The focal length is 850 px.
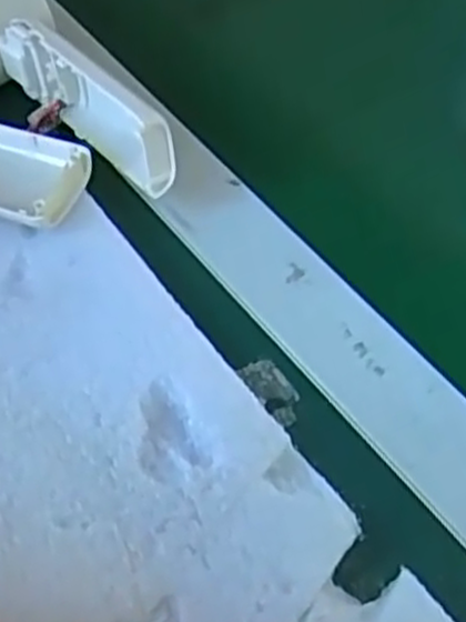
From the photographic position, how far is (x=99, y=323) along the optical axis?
0.327 metres

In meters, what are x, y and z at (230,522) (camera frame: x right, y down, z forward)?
(-0.001, 0.070, 0.281)

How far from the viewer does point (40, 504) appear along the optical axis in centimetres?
28.9

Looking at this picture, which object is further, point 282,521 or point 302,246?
point 302,246

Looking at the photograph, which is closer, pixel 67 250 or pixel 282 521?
pixel 282 521

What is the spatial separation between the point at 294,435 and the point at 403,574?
0.212 ft

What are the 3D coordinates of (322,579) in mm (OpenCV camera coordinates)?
(28, 85, 270)

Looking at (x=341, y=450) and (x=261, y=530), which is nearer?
(x=261, y=530)

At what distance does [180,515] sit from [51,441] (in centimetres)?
5.6

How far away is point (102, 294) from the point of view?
33.3 centimetres

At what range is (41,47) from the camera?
14.63 inches

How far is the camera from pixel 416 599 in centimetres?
26.6

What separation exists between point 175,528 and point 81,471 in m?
0.040

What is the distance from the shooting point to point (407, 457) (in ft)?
0.999

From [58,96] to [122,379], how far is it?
15.1 centimetres

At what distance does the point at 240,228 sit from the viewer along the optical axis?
0.370 meters

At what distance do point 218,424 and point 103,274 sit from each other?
7.8 cm

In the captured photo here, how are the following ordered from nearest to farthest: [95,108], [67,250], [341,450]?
[341,450] → [67,250] → [95,108]

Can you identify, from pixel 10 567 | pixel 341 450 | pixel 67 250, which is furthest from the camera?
pixel 67 250

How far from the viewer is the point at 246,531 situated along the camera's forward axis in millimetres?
280

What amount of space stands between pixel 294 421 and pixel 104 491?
74mm

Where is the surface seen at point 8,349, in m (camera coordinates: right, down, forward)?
(-0.086, 0.015, 0.323)

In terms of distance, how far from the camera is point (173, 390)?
0.312 meters
